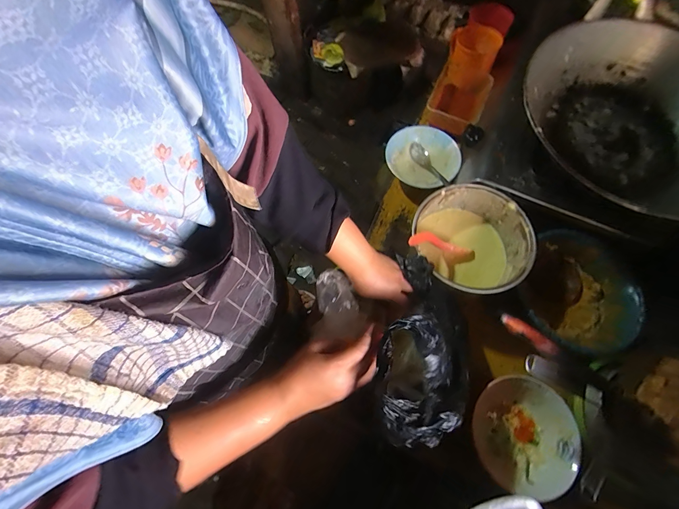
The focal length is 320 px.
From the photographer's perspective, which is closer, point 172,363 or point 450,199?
point 172,363

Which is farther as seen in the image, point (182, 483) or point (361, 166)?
point (361, 166)

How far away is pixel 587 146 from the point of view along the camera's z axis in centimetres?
59.0

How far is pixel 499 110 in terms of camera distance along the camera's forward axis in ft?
2.344

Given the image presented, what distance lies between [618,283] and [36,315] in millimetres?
790

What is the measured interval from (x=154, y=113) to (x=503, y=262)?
61.2 cm

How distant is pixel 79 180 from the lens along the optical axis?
15.3cm

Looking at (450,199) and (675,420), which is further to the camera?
(450,199)

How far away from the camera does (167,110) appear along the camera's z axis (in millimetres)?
173

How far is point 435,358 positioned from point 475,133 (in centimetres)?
50.4

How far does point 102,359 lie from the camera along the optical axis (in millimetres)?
196

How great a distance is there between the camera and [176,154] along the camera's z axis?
0.186m

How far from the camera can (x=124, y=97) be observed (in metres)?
0.155

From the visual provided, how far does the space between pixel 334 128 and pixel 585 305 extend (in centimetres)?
132.0

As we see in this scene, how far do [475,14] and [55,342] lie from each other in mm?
1077

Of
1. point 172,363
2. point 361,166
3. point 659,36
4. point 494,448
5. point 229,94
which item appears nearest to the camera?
point 172,363

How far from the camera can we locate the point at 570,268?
0.607 m

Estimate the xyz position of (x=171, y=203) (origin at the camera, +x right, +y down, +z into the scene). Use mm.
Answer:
(-101, -31, 193)

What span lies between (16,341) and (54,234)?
0.053m

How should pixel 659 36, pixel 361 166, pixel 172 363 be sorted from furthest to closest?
1. pixel 361 166
2. pixel 659 36
3. pixel 172 363

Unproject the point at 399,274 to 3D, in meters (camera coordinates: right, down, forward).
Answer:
(0.094, 0.031, 0.505)

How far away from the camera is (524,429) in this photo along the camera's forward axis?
0.531 metres

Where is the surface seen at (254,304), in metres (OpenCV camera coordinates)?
(-0.091, 0.054, 0.343)
